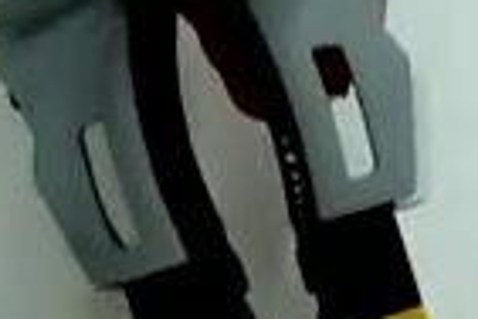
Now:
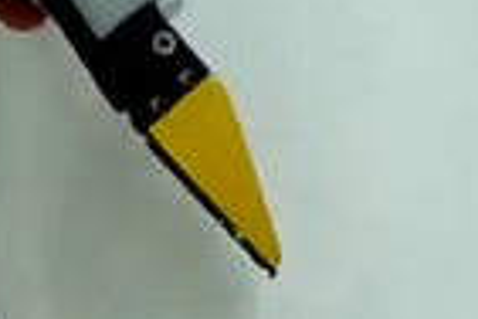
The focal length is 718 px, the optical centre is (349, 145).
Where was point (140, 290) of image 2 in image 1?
out of view
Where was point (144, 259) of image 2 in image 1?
hidden
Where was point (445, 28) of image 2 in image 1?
out of view
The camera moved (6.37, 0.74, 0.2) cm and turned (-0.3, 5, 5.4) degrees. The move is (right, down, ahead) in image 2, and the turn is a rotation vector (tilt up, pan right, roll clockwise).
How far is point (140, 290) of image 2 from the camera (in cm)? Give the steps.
Match in image 1: out of view, so can't triangulate
Depth by eye ≈ 21.4 cm
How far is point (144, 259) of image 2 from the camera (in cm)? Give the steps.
Match in image 1: hidden, so can't triangulate
Depth by eye ≈ 21.8 cm
